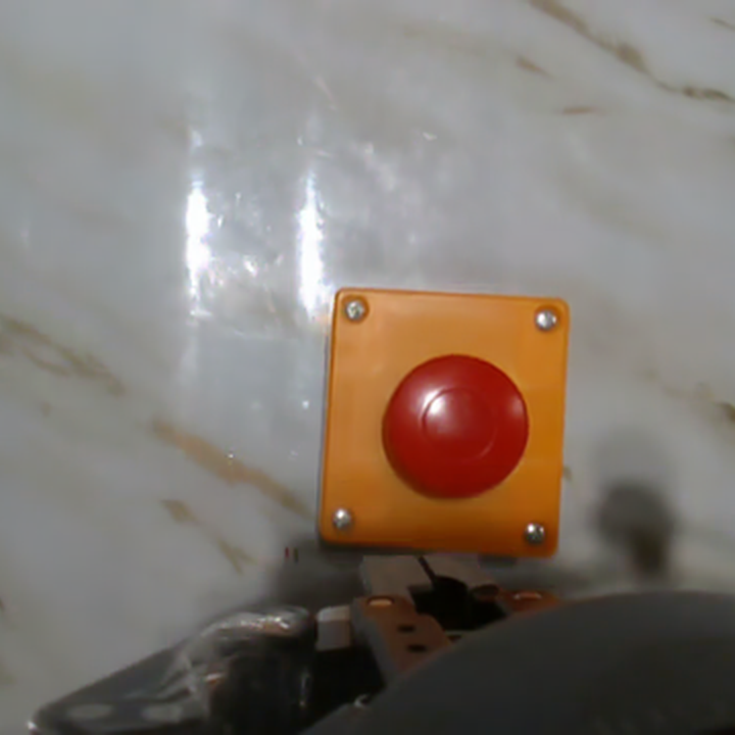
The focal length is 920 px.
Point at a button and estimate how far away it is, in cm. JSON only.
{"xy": [458, 425], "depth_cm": 26.6}
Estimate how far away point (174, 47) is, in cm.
35.7
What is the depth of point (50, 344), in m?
0.356
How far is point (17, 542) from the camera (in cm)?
35.4
